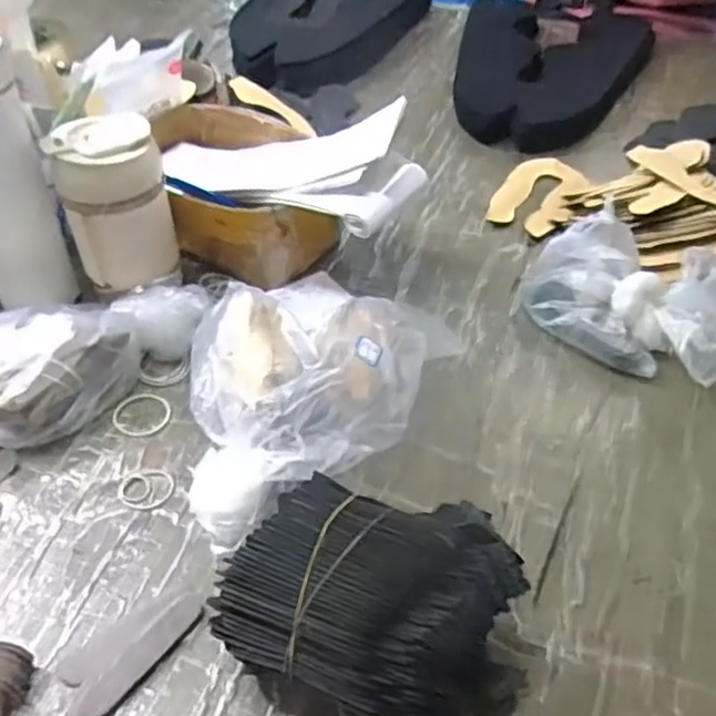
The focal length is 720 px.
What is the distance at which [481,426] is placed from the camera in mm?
544

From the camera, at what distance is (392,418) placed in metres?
0.505

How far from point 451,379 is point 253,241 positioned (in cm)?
20.9

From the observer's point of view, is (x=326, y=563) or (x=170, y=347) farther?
(x=170, y=347)

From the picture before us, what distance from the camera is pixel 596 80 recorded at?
2.727 feet

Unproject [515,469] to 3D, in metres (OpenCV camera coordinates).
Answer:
(0.114, 0.080, 0.520)

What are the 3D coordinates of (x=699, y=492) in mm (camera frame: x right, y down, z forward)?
(241, 95, 504)

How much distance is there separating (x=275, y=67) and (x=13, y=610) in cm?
68.8

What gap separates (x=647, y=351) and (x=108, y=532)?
16.89 inches

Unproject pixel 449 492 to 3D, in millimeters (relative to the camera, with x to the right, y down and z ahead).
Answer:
(65, 95, 509)

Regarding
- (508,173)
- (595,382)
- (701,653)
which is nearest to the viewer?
(701,653)

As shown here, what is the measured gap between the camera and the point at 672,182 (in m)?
0.682

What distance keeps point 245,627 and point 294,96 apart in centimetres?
70.1

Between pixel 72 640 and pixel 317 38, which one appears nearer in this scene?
pixel 72 640

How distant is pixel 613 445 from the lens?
0.537 m

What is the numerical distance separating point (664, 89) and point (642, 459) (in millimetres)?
567

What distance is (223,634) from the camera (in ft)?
1.248

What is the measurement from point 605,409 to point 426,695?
0.937 ft

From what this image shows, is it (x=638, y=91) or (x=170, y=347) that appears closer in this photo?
(x=170, y=347)

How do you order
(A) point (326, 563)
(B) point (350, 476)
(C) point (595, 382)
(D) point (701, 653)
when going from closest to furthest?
(A) point (326, 563) < (D) point (701, 653) < (B) point (350, 476) < (C) point (595, 382)

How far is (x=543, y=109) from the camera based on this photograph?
80.9cm

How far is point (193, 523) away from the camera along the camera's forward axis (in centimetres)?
49.4

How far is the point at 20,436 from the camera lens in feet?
1.726
